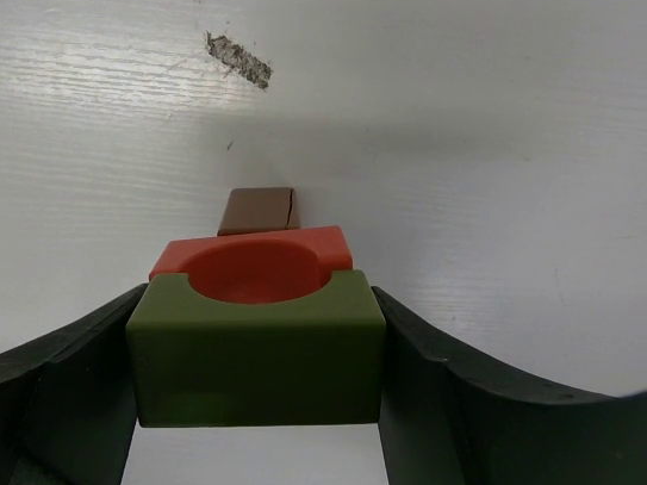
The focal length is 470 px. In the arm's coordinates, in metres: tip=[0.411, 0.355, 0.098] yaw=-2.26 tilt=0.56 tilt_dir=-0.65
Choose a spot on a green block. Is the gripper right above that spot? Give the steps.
Green block: pixel (298, 361)
Going straight down, the gripper lands at: (257, 296)
Gap right in the image ≈ 0.012 m
Gap up in the image ≈ 0.004 m
Image right, in the arm's axes = (cos(yaw), sin(yaw)) = (cos(-2.26), sin(-2.26)) = (-0.636, -0.772)
Image up, in the arm's axes = (-sin(yaw), cos(yaw)) = (0.772, -0.636)
Move = gap right × image right + gap up × image up = 0.012 × (-0.636, -0.772) + 0.004 × (0.772, -0.636) = (-0.005, -0.012) m
Goal = tip + move = (0.411, 0.355) + (-0.005, -0.012) = (0.406, 0.343) m
Length of the move = √((-0.005)² + (-0.012)²) = 0.013 m
Lined up (within 0.02 m)? 0.013 < 0.02, so yes
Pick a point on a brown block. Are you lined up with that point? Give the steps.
Brown block: pixel (256, 210)
Going straight down, the gripper lands at: (257, 296)
Gap right in the image ≈ -0.003 m
Gap up in the image ≈ 0.018 m
Image right, in the arm's axes = (cos(yaw), sin(yaw)) = (cos(-2.26), sin(-2.26)) = (-0.636, -0.772)
Image up, in the arm's axes = (-sin(yaw), cos(yaw)) = (0.772, -0.636)
Move = gap right × image right + gap up × image up = -0.003 × (-0.636, -0.772) + 0.018 × (0.772, -0.636) = (0.016, -0.009) m
Goal = tip + move = (0.411, 0.355) + (0.016, -0.009) = (0.427, 0.346) m
Length of the move = √(0.016² + (-0.009)²) = 0.018 m
Lined up (within 0.02 m)? 0.018 < 0.02, so yes
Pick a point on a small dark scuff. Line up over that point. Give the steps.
Small dark scuff: pixel (222, 48)
Going straight down, the gripper lands at: (257, 296)
Gap right in the image ≈ -0.019 m
Gap up in the image ≈ 0.080 m
Image right, in the arm's axes = (cos(yaw), sin(yaw)) = (cos(-2.26), sin(-2.26)) = (-0.636, -0.772)
Image up, in the arm's axes = (-sin(yaw), cos(yaw)) = (0.772, -0.636)
Move = gap right × image right + gap up × image up = -0.019 × (-0.636, -0.772) + 0.080 × (0.772, -0.636) = (0.074, -0.036) m
Goal = tip + move = (0.411, 0.355) + (0.074, -0.036) = (0.485, 0.319) m
Length of the move = √(0.074² + (-0.036)²) = 0.082 m
Lined up already (within 0.02 m)? 0.082 ≥ 0.02, so no
